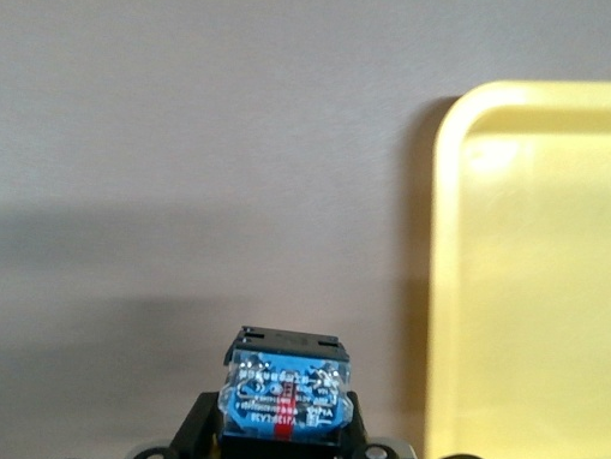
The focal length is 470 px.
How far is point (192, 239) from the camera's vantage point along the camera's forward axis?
0.26 m

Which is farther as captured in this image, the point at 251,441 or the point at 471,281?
the point at 471,281

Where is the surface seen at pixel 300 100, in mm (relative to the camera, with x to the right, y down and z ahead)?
(-3, -70, 256)

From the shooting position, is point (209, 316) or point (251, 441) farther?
point (209, 316)

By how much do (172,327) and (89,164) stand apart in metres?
0.10

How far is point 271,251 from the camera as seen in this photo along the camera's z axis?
10.36 inches

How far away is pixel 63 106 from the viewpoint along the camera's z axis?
242 mm

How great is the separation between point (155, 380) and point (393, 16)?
243 mm

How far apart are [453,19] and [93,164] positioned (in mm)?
212

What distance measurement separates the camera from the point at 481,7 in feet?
0.86

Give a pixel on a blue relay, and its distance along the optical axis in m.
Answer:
(283,387), 0.127 m

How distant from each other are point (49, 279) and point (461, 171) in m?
0.24

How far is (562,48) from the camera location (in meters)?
0.27

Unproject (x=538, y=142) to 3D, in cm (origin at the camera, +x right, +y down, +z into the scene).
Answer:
(13.7, -5.1, 27.4)

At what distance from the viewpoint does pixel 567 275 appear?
286mm

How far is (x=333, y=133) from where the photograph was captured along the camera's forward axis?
0.853ft

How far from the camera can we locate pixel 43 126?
0.24 metres

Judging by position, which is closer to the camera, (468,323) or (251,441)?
(251,441)
